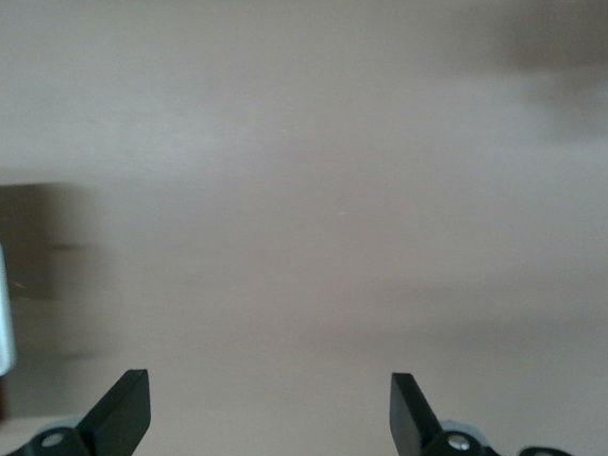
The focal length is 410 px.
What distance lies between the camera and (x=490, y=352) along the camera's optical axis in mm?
615

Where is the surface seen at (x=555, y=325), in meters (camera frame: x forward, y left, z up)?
(0.610, -0.375, -0.146)

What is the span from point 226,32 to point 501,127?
0.408 metres

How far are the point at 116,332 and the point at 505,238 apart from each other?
595 millimetres

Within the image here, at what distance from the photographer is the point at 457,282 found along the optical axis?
0.604 metres

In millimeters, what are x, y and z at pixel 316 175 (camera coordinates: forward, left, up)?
(591, -17, 74)

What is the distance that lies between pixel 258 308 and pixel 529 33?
1.790ft

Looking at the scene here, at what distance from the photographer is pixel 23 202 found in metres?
0.598

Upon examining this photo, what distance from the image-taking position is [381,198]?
0.593 metres

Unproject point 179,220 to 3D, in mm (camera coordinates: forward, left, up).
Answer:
(599, 182, 11)

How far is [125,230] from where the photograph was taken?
60.1cm

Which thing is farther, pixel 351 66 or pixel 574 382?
pixel 574 382

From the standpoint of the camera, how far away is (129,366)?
62.2 cm

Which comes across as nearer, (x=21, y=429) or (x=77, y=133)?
(x=77, y=133)

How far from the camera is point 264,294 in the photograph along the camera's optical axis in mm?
609

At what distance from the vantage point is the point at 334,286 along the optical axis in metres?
0.606

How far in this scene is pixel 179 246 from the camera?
0.603 meters

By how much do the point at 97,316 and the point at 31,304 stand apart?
10.2 cm

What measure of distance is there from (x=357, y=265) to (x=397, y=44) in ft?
1.035

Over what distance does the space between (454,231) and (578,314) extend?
228mm
